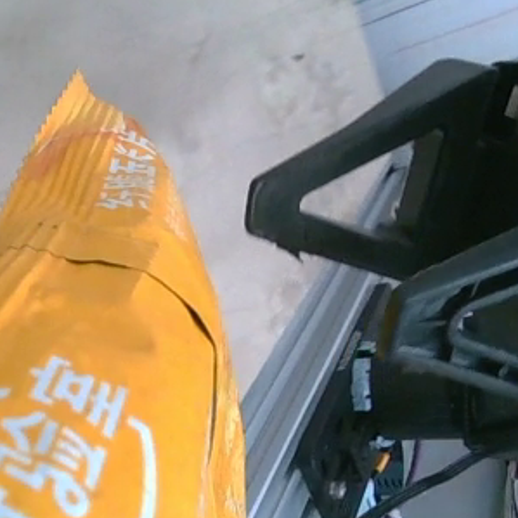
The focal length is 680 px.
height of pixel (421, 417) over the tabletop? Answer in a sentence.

Pixel (421, 417) is 0.047 metres above the tabletop.

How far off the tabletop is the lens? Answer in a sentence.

The lens's height over the tabletop is 0.181 metres.

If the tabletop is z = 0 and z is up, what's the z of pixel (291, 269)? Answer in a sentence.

Relative to the tabletop, the height of pixel (291, 269) is 0.000 metres.

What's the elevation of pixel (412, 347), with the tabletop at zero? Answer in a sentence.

Relative to the tabletop, the height of pixel (412, 347) is 0.139 metres.

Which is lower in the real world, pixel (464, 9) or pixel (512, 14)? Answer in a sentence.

The one that's lower is pixel (464, 9).

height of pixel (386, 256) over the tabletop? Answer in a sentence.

Measured up from the tabletop, pixel (386, 256) is at 0.115 metres.

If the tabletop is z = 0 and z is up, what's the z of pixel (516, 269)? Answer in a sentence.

Pixel (516, 269) is 0.158 metres above the tabletop.

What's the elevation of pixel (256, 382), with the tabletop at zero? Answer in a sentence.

Relative to the tabletop, the height of pixel (256, 382) is 0.000 metres.

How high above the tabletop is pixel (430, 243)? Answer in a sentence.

Relative to the tabletop, the height of pixel (430, 243) is 0.123 metres.

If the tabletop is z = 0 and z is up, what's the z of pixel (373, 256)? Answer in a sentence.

Measured up from the tabletop, pixel (373, 256) is at 0.113 metres.

